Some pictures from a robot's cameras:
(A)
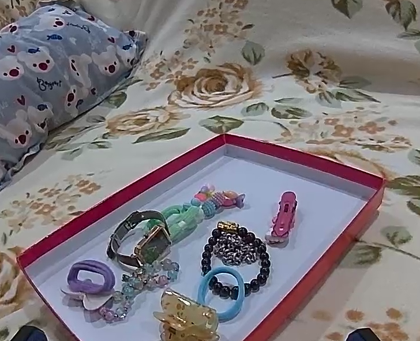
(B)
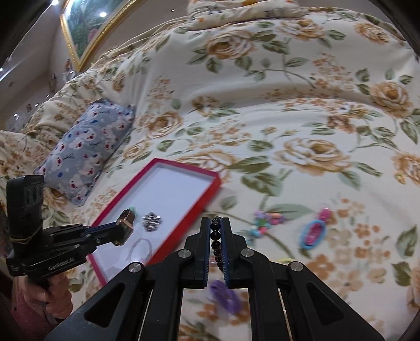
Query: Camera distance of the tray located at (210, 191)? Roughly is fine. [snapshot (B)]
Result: Its depth is about 276 millimeters.
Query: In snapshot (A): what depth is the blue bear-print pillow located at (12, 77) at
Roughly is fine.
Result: Roughly 582 millimeters.
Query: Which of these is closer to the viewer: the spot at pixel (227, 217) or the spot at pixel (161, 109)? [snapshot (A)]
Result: Should be the spot at pixel (227, 217).
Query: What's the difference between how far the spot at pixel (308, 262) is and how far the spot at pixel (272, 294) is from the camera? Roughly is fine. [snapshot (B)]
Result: Around 108 millimeters deeper.
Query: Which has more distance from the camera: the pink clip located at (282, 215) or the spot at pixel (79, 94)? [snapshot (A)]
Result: I think the spot at pixel (79, 94).
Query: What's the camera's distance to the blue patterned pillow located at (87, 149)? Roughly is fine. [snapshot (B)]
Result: The blue patterned pillow located at (87, 149) sits about 526 millimeters away.
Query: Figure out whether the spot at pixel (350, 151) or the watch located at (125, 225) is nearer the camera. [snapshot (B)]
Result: Pretty sure it's the watch located at (125, 225).
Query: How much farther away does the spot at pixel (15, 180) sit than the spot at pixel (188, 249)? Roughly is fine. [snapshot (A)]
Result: 258 millimeters farther.
